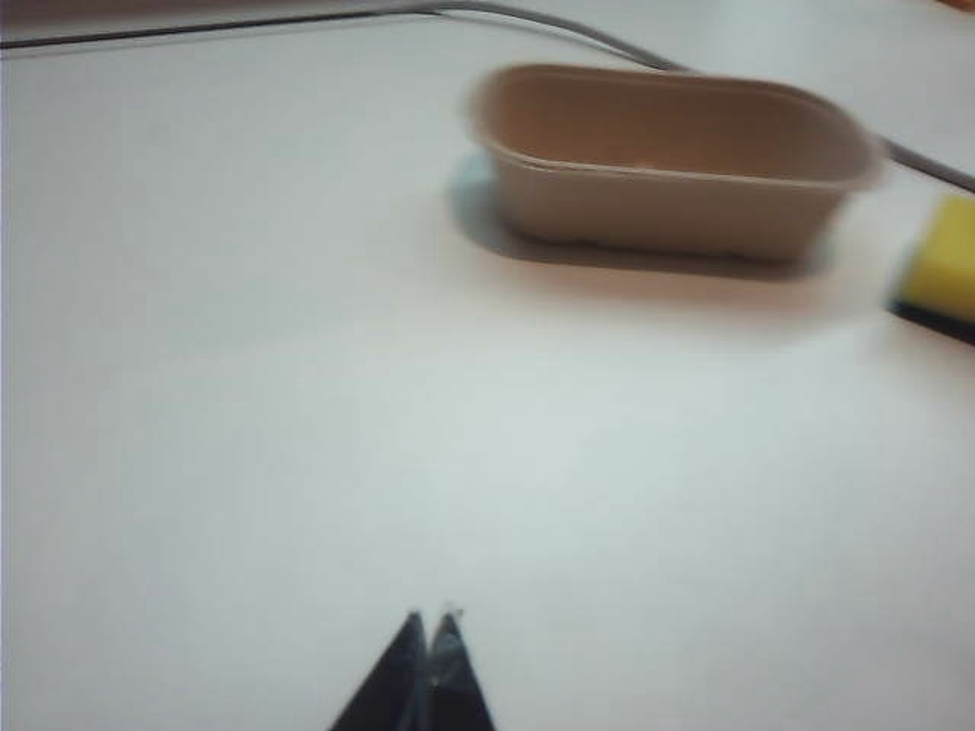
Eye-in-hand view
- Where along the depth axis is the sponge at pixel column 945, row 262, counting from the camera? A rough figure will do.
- 29 centimeters
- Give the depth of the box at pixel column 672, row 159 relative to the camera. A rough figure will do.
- 37 centimeters
